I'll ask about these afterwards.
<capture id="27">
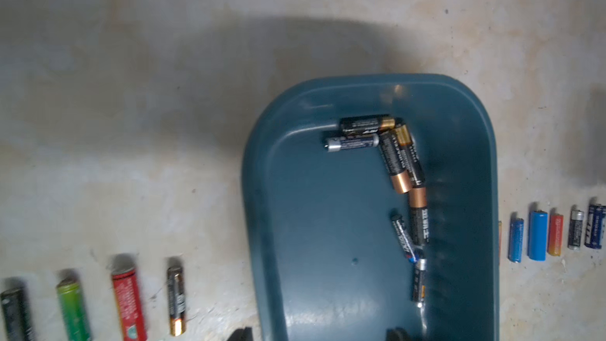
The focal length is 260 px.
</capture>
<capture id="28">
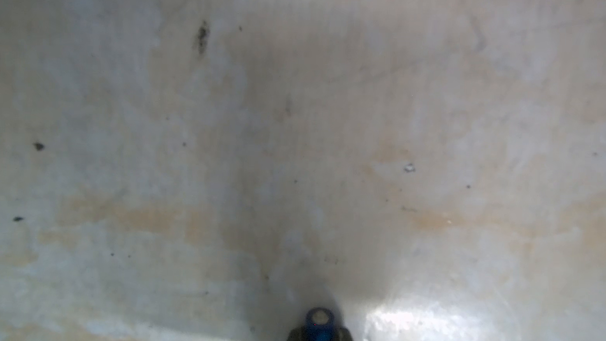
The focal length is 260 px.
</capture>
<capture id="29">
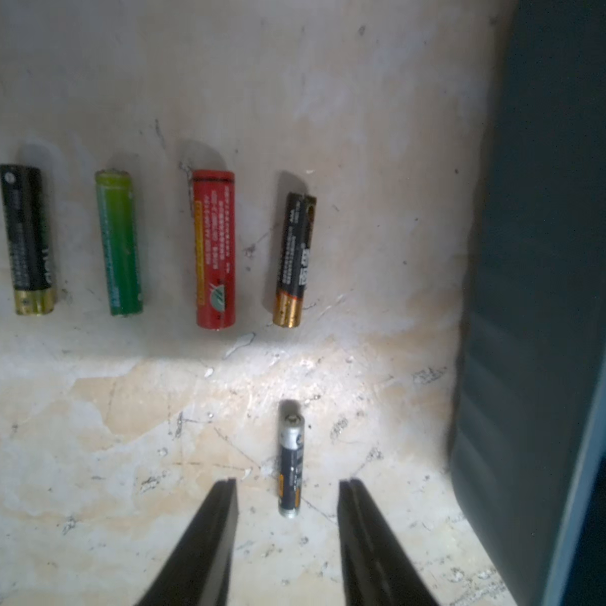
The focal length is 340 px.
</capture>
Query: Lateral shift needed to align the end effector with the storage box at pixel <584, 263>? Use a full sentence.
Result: I need to move sideways to line up with the storage box at pixel <584, 263>, and the move is 64 mm right.
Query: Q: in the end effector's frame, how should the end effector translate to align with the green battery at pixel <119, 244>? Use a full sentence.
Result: To face the green battery at pixel <119, 244> head-on, the hand should translate 55 mm left and 56 mm up.
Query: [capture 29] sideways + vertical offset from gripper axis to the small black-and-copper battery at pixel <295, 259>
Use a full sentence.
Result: Before approaching the small black-and-copper battery at pixel <295, 259>, the arm must first move 1 mm left and 49 mm up.
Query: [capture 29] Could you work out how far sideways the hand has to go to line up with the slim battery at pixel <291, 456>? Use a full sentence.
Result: The off-center distance of the slim battery at pixel <291, 456> from the gripper centerline is 2 mm left.
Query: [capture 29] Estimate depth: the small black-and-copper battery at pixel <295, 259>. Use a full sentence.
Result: From the lens, the small black-and-copper battery at pixel <295, 259> is about 114 mm away.
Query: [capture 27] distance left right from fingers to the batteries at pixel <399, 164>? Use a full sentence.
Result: Laterally, the batteries at pixel <399, 164> lie away from the gripper tips by 59 mm right.
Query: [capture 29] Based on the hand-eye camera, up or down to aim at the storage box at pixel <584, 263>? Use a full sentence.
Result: In the camera picture, the jaws need to travel toward the storage box at pixel <584, 263> by going up.
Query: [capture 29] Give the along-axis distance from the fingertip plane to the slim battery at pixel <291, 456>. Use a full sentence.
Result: The axial distance from the jaws to the slim battery at pixel <291, 456> is 32 mm.
